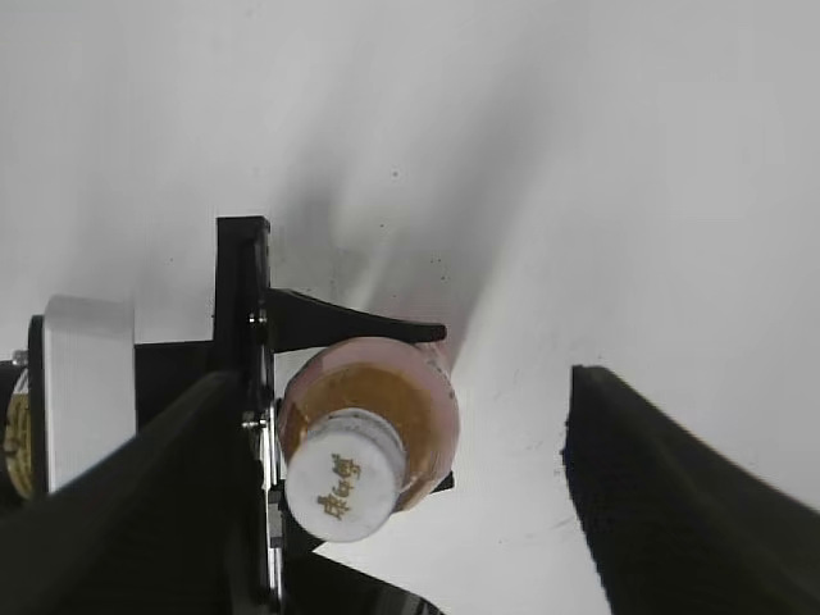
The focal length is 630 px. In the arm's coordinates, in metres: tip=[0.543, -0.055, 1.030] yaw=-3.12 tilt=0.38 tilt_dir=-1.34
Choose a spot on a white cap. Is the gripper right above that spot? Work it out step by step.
White cap: at (346, 468)
Where the gripper would land: (427, 331)
Offset right in the picture ≈ -0.017 m
Offset up in the picture ≈ -0.022 m
Picture right, in the arm's axes = (cos(yaw), sin(yaw)) = (cos(-3.12), sin(-3.12)) = (-1.000, -0.022)
Picture up, in the arm's axes = (-sin(yaw), cos(yaw)) = (0.022, -1.000)
Move = offset right · picture right + offset up · picture up = -0.017 · (-1.000, -0.022) + (-0.022) · (0.022, -1.000) = (0.017, 0.022) m
Target = tip + move = (0.543, -0.055) + (0.017, 0.022) = (0.560, -0.033) m
Distance to move = √(0.017² + 0.022²) = 0.028 m
Lined up (within 0.02 m)? 0.028 ≥ 0.02, so no
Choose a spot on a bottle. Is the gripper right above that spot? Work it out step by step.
Bottle: at (368, 417)
Where the gripper would land: (427, 331)
Offset right in the picture ≈ -0.014 m
Offset up in the picture ≈ -0.014 m
Picture right, in the arm's axes = (cos(yaw), sin(yaw)) = (cos(-3.12), sin(-3.12)) = (-1.000, -0.022)
Picture up, in the arm's axes = (-sin(yaw), cos(yaw)) = (0.022, -1.000)
Move = offset right · picture right + offset up · picture up = -0.014 · (-1.000, -0.022) + (-0.014) · (0.022, -1.000) = (0.014, 0.014) m
Target = tip + move = (0.543, -0.055) + (0.014, 0.014) = (0.557, -0.041) m
Distance to move = √(0.014² + 0.014²) = 0.01980 m
Lined up (within 0.02 m)? 0.01980 < 0.02, so yes
